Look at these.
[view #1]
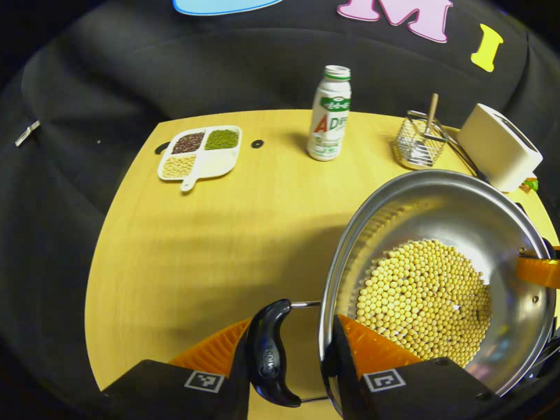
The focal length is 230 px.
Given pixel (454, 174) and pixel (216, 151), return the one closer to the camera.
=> pixel (454, 174)
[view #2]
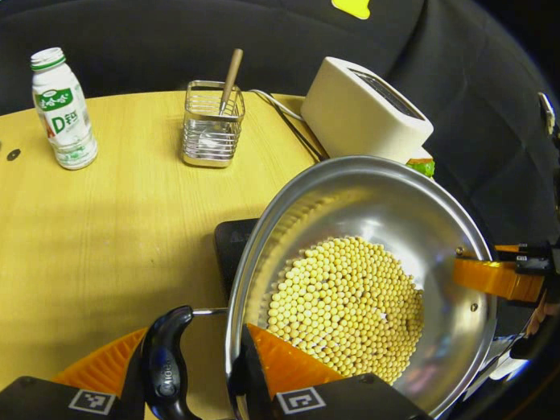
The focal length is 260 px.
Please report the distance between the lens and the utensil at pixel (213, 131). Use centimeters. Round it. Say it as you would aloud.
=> thirty-two centimetres
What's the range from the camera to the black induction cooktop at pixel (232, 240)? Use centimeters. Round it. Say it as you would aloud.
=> twenty-five centimetres
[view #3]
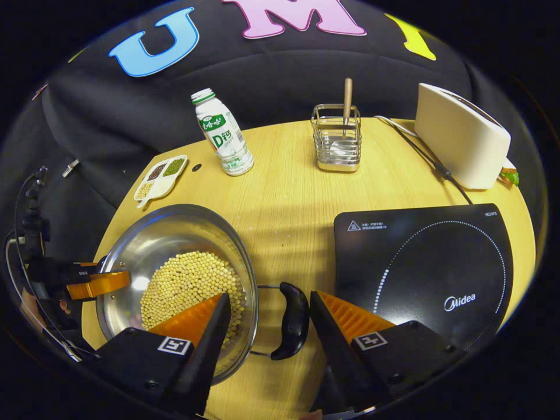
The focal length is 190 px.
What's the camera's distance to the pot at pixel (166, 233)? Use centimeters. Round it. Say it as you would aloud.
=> twenty-three centimetres
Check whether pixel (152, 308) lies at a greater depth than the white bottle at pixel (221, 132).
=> nope
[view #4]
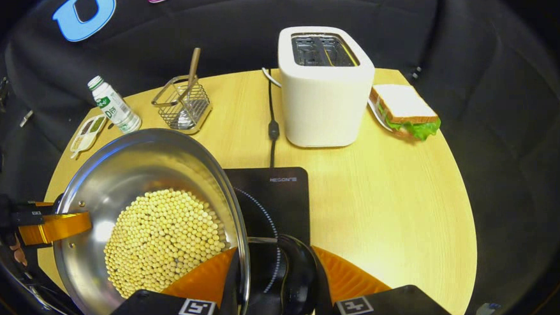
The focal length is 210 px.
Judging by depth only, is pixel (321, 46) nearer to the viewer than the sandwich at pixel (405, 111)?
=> yep
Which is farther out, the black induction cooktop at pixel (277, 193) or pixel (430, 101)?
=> pixel (430, 101)
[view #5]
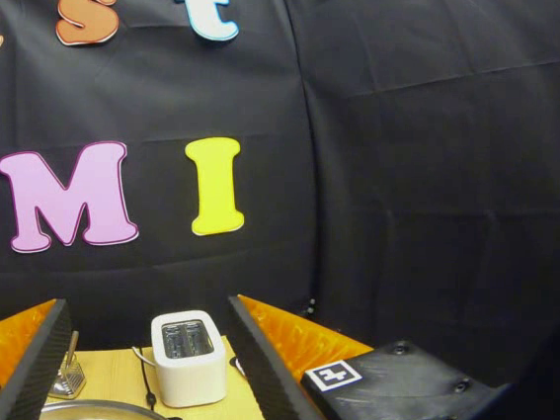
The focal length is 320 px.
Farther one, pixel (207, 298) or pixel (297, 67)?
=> pixel (297, 67)
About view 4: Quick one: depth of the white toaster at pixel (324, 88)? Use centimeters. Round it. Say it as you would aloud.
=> twenty-two centimetres
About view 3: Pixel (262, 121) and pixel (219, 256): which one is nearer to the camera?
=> pixel (219, 256)
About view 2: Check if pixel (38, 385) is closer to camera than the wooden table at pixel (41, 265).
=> yep
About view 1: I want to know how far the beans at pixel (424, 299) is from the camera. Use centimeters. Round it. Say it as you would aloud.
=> seventeen centimetres
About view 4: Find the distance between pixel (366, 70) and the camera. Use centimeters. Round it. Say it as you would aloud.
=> twenty-one centimetres
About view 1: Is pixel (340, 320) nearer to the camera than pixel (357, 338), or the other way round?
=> pixel (357, 338)
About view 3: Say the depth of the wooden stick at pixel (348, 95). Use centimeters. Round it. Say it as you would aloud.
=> twenty-seven centimetres
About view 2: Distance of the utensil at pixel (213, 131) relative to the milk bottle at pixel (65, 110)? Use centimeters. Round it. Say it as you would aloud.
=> twenty centimetres
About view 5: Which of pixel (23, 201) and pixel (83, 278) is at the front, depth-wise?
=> pixel (23, 201)
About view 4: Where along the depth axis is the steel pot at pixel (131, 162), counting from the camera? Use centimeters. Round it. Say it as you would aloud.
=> nineteen centimetres
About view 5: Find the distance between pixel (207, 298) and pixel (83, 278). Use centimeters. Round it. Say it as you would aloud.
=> thirty-eight centimetres
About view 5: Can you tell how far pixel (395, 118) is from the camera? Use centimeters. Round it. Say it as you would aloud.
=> ninety-four centimetres
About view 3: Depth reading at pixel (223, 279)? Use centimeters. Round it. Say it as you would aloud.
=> twenty-one centimetres
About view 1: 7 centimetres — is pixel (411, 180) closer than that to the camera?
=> nope
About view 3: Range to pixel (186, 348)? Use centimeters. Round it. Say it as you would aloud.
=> six centimetres
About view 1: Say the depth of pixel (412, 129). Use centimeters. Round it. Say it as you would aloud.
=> thirty-six centimetres
